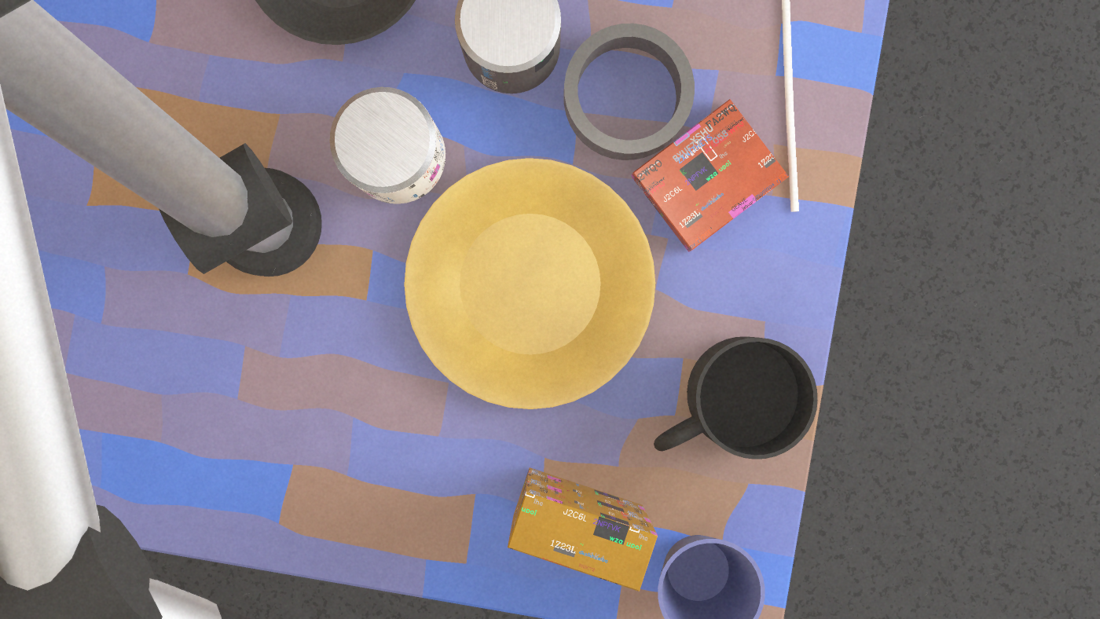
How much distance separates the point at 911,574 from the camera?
1.866 meters

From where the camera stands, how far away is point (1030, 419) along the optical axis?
6.126 feet

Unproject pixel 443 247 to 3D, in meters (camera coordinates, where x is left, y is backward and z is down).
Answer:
(0.080, -1.199, -0.047)

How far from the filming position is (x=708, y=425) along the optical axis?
120.5cm

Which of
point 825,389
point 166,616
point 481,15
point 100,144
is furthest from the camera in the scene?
point 825,389

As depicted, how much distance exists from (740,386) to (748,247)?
0.107m

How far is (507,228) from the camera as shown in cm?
120.6

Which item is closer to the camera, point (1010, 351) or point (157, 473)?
point (157, 473)

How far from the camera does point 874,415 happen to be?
1867mm

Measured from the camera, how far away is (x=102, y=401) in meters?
1.210

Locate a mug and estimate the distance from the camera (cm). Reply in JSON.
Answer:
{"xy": [748, 399], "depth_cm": 120.5}

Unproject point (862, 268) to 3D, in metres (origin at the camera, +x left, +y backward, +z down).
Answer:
(-0.367, -1.868, -0.049)

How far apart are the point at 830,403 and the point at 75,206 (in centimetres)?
97.2

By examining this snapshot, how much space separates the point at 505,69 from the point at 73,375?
16.17 inches

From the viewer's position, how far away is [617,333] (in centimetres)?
119.7

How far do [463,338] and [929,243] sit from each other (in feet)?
2.781

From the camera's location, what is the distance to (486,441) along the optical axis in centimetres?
120.9

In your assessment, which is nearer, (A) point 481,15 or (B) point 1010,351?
(A) point 481,15
